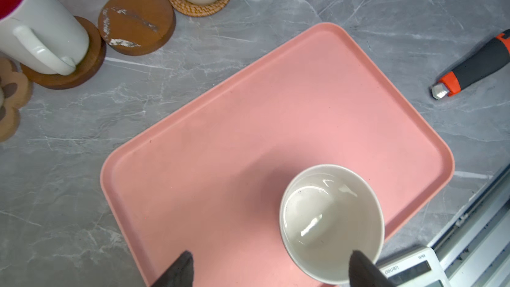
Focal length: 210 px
<question>For pointing straight at the white cup seen at (37, 33), is the needed shift up or down in the camera frame?</question>
<answer>up</answer>
<question>Give the fingertip-relative position of the brown disc seen at (137, 16), gripper frame. (in centimeters)</question>
<answer>left: 19.8 centimetres; up: 11.2 centimetres; forward: 30.2 centimetres</answer>
<question>Determine if the rattan coaster seen at (184, 7) is positioned left of the end effector.</question>
<answer>yes</answer>
